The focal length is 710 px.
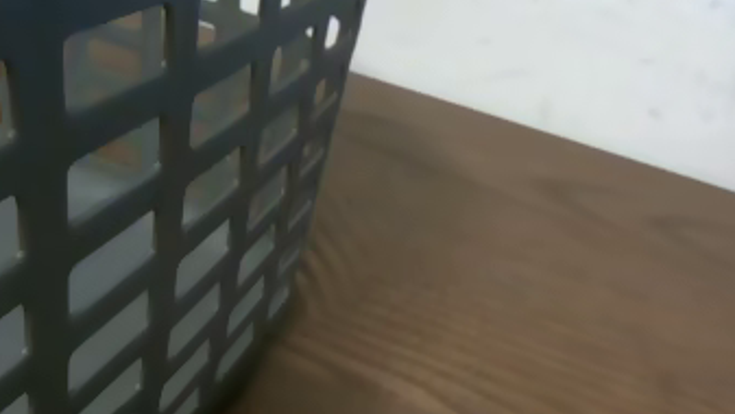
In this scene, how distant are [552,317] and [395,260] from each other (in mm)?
97

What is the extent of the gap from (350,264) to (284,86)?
0.19 meters

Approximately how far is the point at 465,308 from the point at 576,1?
0.30m

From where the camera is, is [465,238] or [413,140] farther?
[413,140]

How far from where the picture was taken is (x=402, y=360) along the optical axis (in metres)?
0.35

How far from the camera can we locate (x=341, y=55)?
257mm

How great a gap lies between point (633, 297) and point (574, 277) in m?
0.04

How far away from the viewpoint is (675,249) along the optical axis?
46.9cm

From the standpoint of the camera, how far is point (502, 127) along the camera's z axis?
0.60 meters

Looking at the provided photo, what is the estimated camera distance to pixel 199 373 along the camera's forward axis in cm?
26.2

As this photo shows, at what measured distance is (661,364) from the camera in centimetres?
36.4

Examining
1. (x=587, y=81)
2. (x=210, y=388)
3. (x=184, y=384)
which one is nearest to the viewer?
(x=184, y=384)

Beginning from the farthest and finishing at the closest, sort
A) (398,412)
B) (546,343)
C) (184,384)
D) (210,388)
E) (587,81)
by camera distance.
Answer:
1. (587,81)
2. (546,343)
3. (398,412)
4. (210,388)
5. (184,384)

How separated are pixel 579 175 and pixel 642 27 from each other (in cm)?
12.8

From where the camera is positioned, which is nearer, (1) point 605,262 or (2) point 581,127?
(1) point 605,262

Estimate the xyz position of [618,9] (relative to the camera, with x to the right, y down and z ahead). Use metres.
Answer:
(0.198, -0.156, 0.540)

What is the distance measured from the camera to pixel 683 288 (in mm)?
429

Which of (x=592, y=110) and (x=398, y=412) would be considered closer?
(x=398, y=412)

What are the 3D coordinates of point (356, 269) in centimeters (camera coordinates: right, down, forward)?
(-0.4, 3.5, 40.5)

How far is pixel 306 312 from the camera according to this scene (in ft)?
1.21

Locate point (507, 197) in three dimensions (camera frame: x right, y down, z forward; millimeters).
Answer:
(100, -7, 498)

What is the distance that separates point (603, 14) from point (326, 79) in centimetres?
37.0

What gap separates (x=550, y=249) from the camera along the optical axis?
448mm
